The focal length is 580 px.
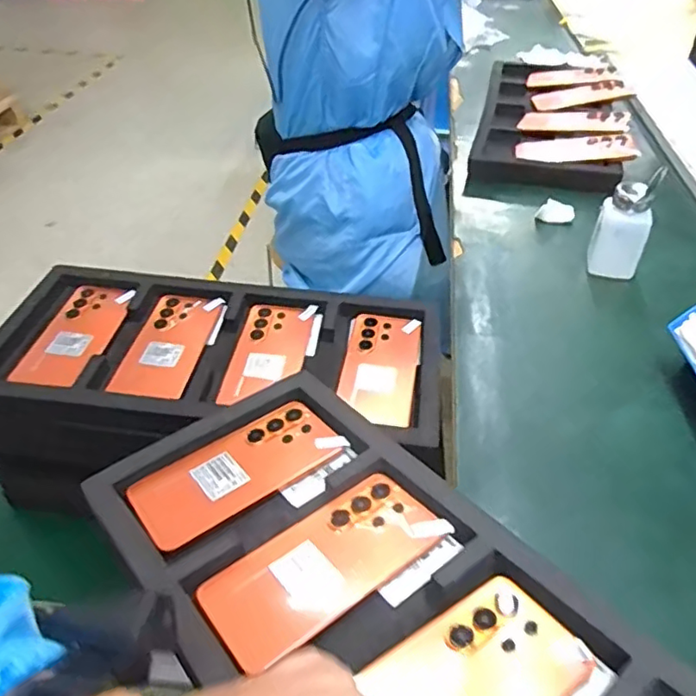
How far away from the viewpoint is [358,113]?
38.52 inches

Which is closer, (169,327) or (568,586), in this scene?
(568,586)

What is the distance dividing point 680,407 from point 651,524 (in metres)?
0.139

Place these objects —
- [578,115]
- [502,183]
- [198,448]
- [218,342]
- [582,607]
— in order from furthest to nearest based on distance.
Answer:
[578,115]
[502,183]
[218,342]
[198,448]
[582,607]

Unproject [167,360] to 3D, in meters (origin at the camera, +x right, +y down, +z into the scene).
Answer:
(-0.198, 0.013, 0.634)

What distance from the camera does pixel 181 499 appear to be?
17.86 inches

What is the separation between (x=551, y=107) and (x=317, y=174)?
1.470 feet

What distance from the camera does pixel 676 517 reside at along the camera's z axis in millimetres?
467

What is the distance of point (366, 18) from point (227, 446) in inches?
27.45

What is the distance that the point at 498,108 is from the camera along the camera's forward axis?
1.061m

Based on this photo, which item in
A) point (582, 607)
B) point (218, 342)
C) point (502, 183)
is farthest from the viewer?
point (502, 183)

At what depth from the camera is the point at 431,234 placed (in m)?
1.087

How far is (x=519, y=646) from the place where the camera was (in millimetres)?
351

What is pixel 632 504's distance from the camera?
0.477 meters

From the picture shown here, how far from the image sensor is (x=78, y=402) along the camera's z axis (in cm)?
57.2

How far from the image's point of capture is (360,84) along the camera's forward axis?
3.056 feet

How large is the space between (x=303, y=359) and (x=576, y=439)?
0.294 metres

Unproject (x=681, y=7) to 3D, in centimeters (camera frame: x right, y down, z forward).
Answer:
(106.2, -108.5, 185.9)

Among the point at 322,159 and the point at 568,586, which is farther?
the point at 322,159

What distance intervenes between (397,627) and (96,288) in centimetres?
54.0

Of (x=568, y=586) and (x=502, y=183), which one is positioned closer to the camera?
(x=568, y=586)

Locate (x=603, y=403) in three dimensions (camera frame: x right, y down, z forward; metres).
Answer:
(0.241, 0.052, 0.547)

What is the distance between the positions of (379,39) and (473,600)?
0.826m
